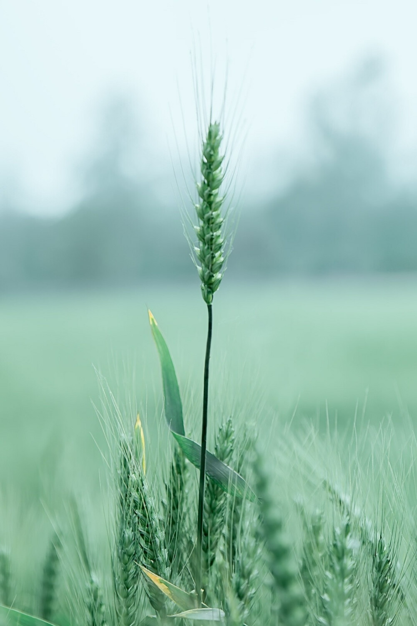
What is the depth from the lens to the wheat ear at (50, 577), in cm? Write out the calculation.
Edges: (54, 533), (44, 619)
True size across the line of sight ≈ 4.6 cm
Size in pixels = √((54 - 44)² + (619 - 533)²) = 87 px
Focal length ≈ 2320 px
Distance from the camera = focal length × true size / size in pixels = 2320 × 4.6 / 87 = 122.7 cm
